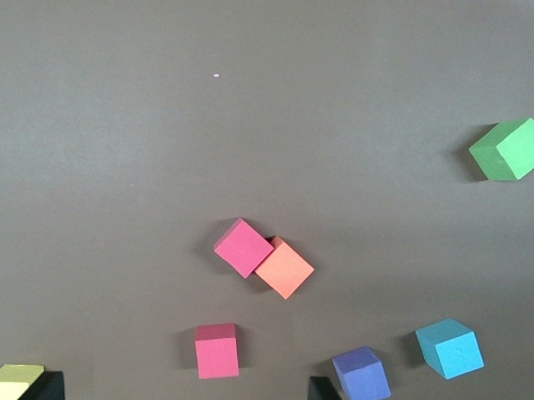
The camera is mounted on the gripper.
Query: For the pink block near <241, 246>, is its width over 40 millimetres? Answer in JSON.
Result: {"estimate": true}
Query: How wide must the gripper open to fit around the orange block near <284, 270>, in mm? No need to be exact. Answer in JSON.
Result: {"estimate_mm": 60}
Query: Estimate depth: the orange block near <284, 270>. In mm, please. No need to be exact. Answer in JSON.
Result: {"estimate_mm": 583}
